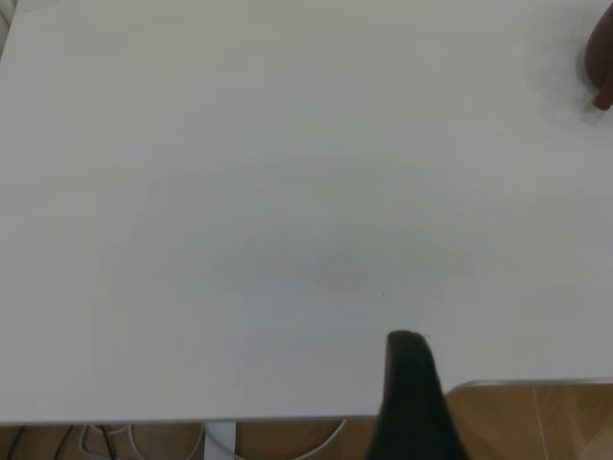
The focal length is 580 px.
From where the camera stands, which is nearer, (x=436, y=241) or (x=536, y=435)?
(x=436, y=241)

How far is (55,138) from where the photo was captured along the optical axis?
1.823ft

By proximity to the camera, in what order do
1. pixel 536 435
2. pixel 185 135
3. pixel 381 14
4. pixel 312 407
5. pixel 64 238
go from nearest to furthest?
1. pixel 312 407
2. pixel 64 238
3. pixel 185 135
4. pixel 381 14
5. pixel 536 435

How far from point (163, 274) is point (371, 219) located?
185 mm

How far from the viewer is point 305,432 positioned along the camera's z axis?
118.1 cm

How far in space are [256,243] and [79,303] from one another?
5.99 inches

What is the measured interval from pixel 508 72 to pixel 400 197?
0.179 meters

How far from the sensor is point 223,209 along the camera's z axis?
52.2 cm

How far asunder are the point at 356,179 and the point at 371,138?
47mm

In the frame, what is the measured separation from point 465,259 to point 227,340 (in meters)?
0.210

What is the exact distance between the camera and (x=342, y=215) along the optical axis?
518 mm

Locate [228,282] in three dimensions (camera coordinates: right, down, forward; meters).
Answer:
(-0.071, 0.038, 0.493)

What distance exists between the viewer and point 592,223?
0.511 m

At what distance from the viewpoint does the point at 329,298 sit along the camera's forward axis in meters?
0.486

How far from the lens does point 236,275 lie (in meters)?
0.495

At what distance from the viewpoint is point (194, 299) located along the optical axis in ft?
1.598

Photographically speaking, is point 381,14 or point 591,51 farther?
point 381,14

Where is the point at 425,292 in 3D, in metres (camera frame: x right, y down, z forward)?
(0.093, 0.046, 0.487)

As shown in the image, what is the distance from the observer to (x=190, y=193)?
529 mm

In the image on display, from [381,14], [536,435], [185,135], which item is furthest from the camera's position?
[536,435]

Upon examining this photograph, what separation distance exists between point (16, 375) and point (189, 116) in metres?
0.270

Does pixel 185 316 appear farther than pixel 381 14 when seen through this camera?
No

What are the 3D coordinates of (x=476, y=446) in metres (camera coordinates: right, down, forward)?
(0.313, 0.401, 1.133)
